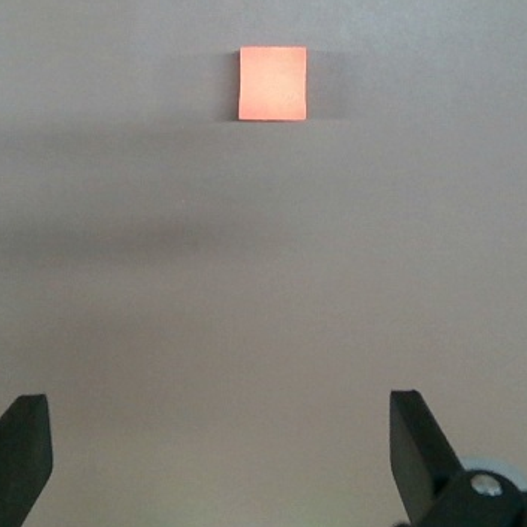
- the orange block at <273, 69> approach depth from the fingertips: 369 millimetres
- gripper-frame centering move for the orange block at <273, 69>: Right 28 millimetres, then up 126 millimetres
